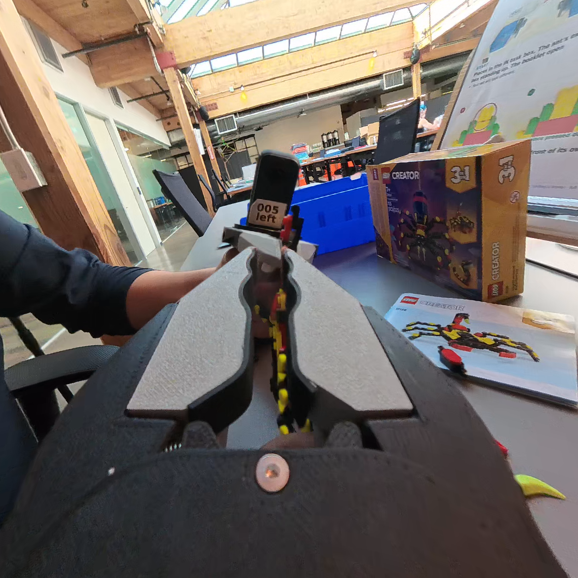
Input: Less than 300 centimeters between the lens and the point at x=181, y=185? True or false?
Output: true
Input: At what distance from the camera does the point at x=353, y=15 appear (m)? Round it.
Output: approximately 4.38 meters
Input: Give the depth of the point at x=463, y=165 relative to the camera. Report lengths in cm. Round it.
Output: approximately 25 centimeters
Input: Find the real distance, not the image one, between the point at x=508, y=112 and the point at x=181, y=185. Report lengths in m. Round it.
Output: approximately 1.32 meters
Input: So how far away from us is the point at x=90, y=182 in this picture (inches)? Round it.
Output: approximately 41 inches
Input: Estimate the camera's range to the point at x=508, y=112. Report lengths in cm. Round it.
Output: approximately 32 centimeters
